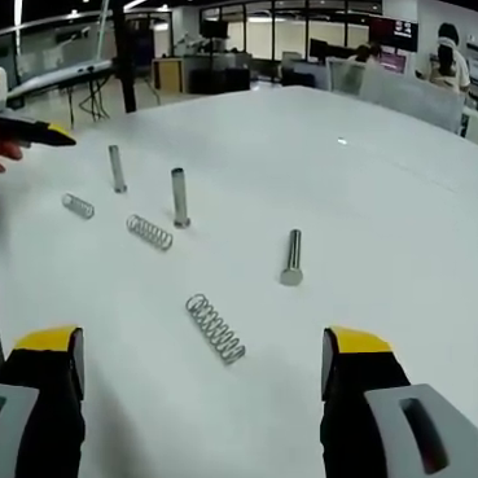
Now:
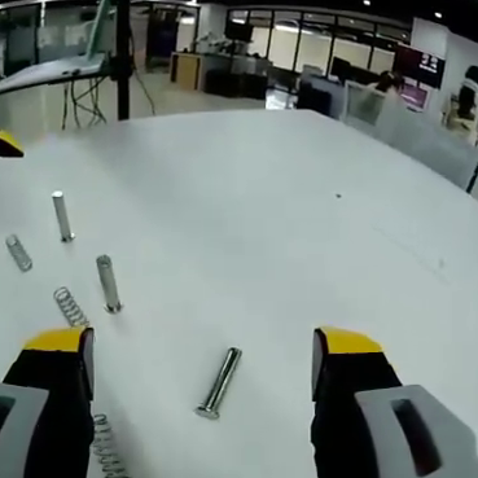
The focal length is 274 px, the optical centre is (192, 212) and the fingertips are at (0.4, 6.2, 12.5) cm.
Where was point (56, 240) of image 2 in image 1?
[111, 192]
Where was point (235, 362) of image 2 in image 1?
[298, 241]
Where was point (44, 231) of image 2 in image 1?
[98, 188]
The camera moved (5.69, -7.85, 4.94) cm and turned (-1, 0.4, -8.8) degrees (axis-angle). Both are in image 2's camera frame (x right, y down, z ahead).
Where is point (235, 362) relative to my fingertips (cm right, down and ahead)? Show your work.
Match in image 1: (298, 241)
Lens distortion: too large to triangulate
Estimated depth ≈ 18.6 cm
Right of the camera ≈ 3.3 cm
Down from the camera ≈ 11.5 cm
Offset = (right, down, depth) - fingertips = (3.3, 11.5, 18.6) - (0.4, 6.2, 12.5) = (2.9, 5.3, 6.1) cm
Between the fingers? no
